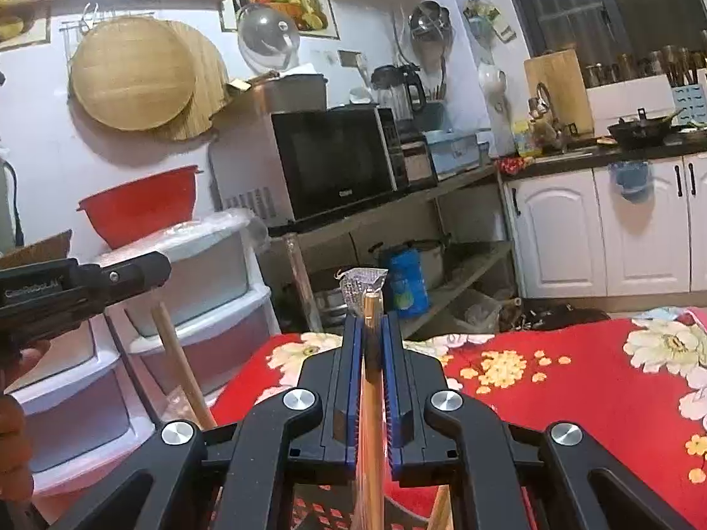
Would a ruler show the microwave at (298, 170) as wider than 0.1 m? Yes.
Which is closer to the camera if you compare the red flowered cloth at (664, 390) and the microwave at (298, 170)? The red flowered cloth.
What size is the microwave at (298, 170) along its longest edge, in m? ~0.568 m.
